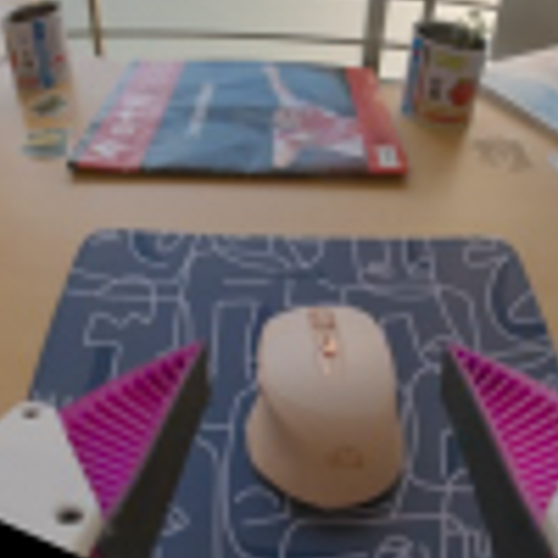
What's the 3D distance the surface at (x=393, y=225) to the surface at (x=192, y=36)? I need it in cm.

About 170.0cm

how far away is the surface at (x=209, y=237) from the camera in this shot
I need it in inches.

About 13.1in

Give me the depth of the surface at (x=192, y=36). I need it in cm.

About 172.3cm

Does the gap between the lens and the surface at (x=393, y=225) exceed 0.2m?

Yes

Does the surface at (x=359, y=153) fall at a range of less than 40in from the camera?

Yes

